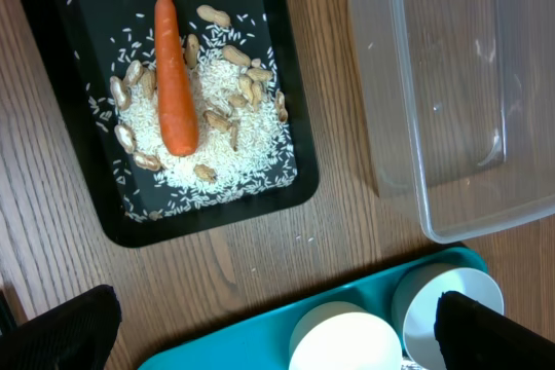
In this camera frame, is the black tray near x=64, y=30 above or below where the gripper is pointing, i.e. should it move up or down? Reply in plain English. Go up.
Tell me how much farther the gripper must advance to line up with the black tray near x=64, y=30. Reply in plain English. Approx. 22.3 cm.
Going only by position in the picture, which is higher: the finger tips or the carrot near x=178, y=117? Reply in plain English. The carrot near x=178, y=117 is higher in the picture.
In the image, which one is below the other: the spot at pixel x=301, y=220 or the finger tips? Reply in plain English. The finger tips appear below the spot at pixel x=301, y=220 in the image.
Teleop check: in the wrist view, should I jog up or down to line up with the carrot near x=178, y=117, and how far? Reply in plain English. Target offset 0.3 cm up.
